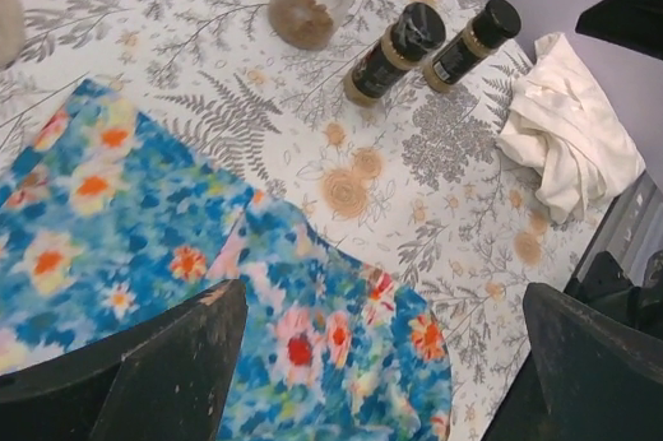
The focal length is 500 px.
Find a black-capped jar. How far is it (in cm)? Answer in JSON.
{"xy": [417, 33], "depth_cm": 38.3}
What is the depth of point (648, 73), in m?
0.633
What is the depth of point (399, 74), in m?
0.428
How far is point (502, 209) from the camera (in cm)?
53.4
